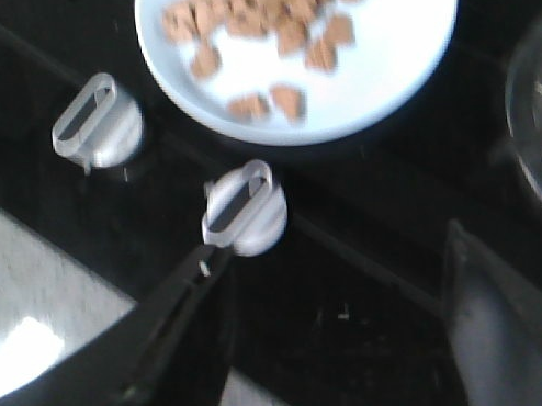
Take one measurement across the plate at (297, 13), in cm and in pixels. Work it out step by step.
Real size: about 18.3 cm
Endpoints: (135, 13), (454, 13)
Apparent size = 454 - 135 = 319 px
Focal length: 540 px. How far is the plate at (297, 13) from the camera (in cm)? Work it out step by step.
Distance = focal length * real size / apparent size = 540 * 18.3 / 319 = 31.0 cm
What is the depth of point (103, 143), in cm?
28.9
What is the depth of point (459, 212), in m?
0.287
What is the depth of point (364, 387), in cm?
26.4
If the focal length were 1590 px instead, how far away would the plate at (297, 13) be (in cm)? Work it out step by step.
Distance = focal length * real size / apparent size = 1590 * 18.3 / 319 = 91.2 cm
